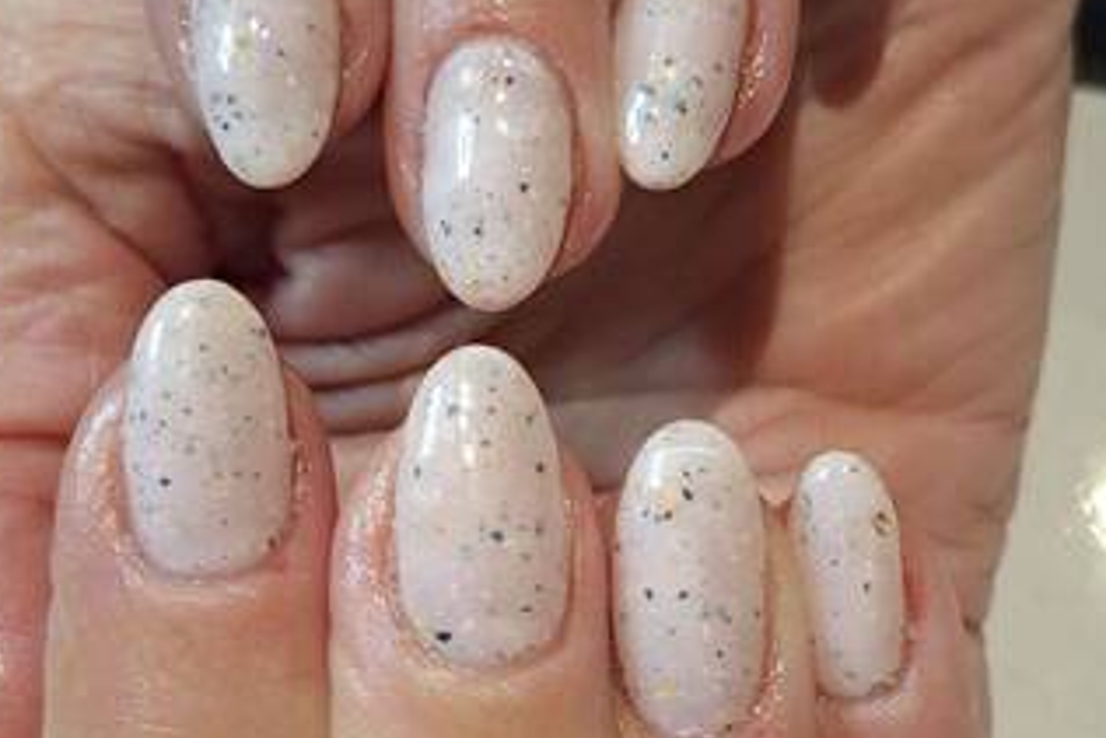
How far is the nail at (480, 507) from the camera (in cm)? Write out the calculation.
Edge pixels: (478, 345), (476, 669)
True span ≈ 2.5 cm
Span in the image = √((478 - 476)² + (669 - 345)²) = 324 px
Focal length ≈ 1520 px
Distance = focal length × true span / span in the image = 1520 × 2.5 / 324 = 11.7 cm
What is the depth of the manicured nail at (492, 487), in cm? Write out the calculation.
Edge pixels: (478, 345), (476, 669)
True span ≈ 2.5 cm
Span in the image = √((478 - 476)² + (669 - 345)²) = 324 px
Distance = focal length × true span / span in the image = 1520 × 2.5 / 324 = 11.7 cm
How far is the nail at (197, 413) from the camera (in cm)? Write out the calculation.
Edge pixels: (195, 281), (215, 578)
True span ≈ 2.2 cm
Span in the image = √((215 - 195)² + (578 - 281)²) = 298 px
Distance = focal length × true span / span in the image = 1520 × 2.2 / 298 = 11.2 cm
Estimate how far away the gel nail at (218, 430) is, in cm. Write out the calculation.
Edge pixels: (202, 281), (202, 580)
True span ≈ 2.3 cm
Span in the image = 580 - 281 = 299 px
Distance = focal length × true span / span in the image = 1520 × 2.3 / 299 = 11.7 cm
